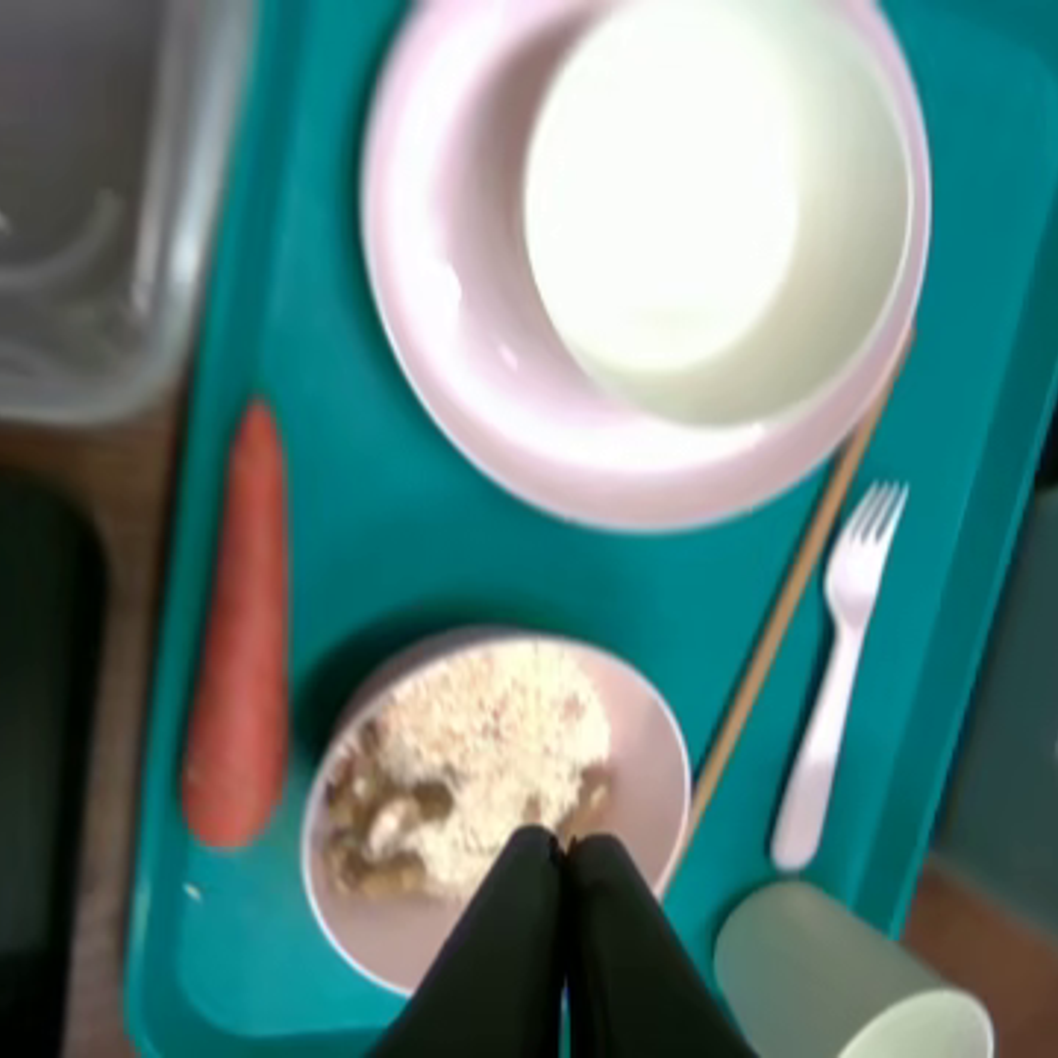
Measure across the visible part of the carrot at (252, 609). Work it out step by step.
Actual size ≈ 12.2 cm
Edge pixels: (223, 848), (275, 431)
Apparent size = sqrt((275 - 223)^2 + (848 - 431)^2) = 420 px
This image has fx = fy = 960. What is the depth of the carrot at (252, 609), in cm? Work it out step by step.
Distance from the camera = focal length * actual size / apparent size = 960 * 12.2 / 420 = 27.9 cm
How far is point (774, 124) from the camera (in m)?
0.298
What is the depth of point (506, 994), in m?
0.062
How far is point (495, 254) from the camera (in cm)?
27.9
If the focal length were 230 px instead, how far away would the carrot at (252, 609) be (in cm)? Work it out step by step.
Distance from the camera = focal length * actual size / apparent size = 230 * 12.2 / 420 = 6.7 cm
